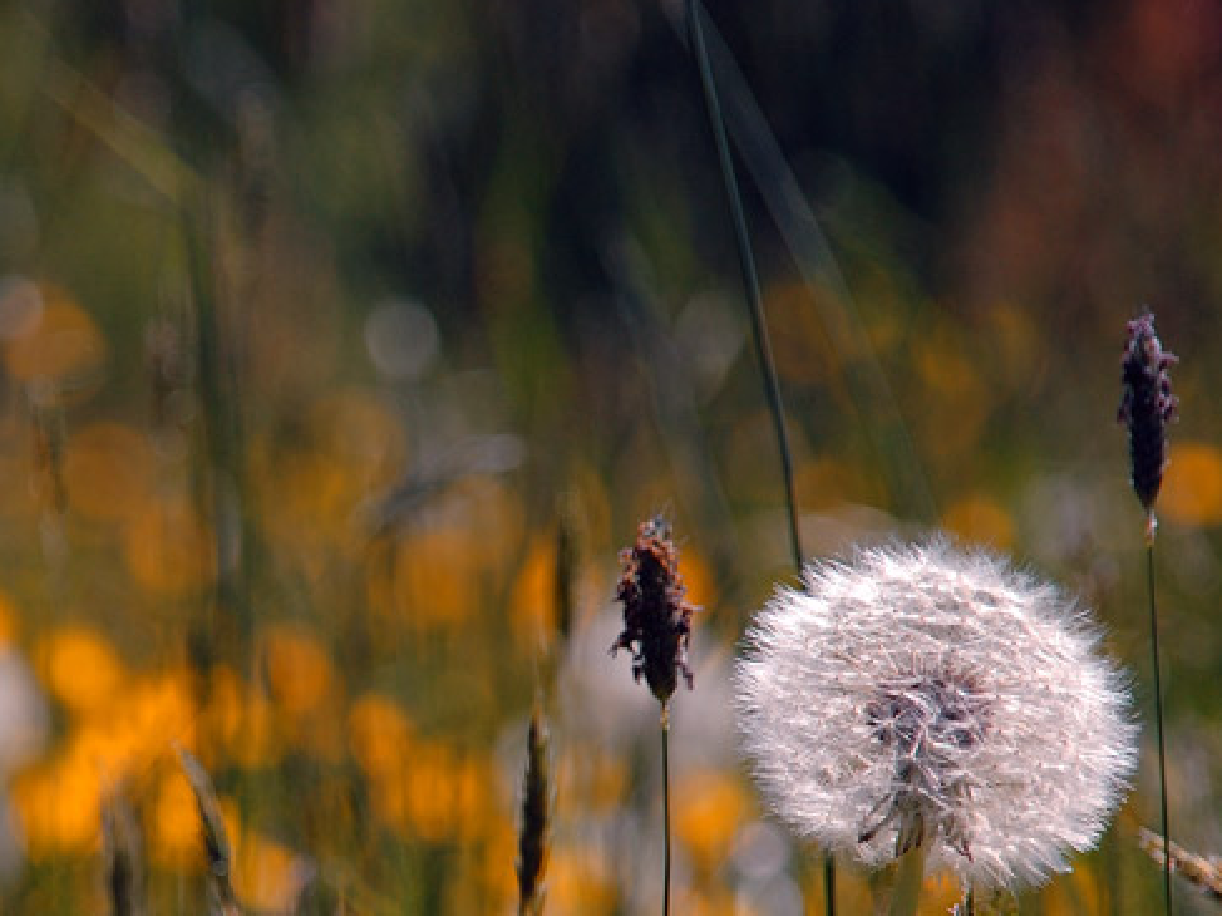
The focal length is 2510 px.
Give me the depth of the dark brown seed head at <530, 846>. (in metres) Just the number. 0.313
How about the dandelion seed at <937, 716>, does it exceed 0.02 m across? Write 1 for yes and 0 for no. 1
